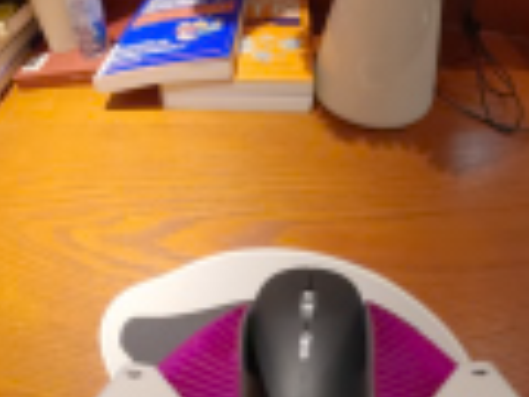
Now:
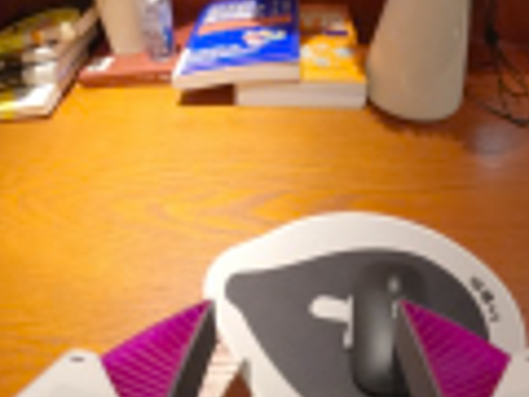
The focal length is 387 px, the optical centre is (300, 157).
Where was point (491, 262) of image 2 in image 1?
[451, 315]
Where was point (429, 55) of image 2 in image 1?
[389, 49]
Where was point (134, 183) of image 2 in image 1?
[48, 200]
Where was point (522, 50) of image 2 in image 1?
[511, 42]
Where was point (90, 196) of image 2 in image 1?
[6, 214]
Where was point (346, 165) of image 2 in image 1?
[279, 184]
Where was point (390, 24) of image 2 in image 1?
[341, 11]
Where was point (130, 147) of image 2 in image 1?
[49, 158]
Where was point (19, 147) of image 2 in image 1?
out of view
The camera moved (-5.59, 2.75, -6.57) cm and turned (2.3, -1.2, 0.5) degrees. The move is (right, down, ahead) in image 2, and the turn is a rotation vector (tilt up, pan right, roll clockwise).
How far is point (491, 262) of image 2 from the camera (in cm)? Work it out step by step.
In image 1: (451, 315)
Lens distortion: too large to triangulate
Depth ≈ 30.5 cm
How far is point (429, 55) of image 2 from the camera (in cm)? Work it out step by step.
In image 1: (389, 49)
Lens distortion: too large to triangulate
Depth ≈ 39.1 cm
